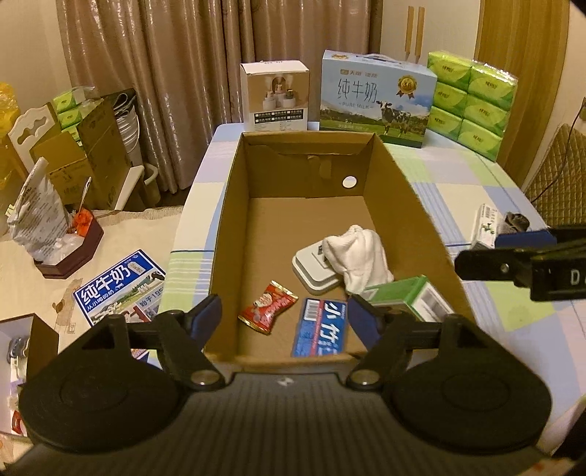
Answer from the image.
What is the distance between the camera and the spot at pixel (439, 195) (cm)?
around 49.6 cm
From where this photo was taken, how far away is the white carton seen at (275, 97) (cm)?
around 52.6 cm
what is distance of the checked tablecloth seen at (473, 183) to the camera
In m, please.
around 0.527 m
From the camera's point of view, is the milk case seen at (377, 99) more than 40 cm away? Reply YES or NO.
YES
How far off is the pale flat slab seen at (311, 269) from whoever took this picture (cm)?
around 34.4 cm
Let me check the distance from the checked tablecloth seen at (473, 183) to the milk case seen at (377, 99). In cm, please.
around 30.2 cm
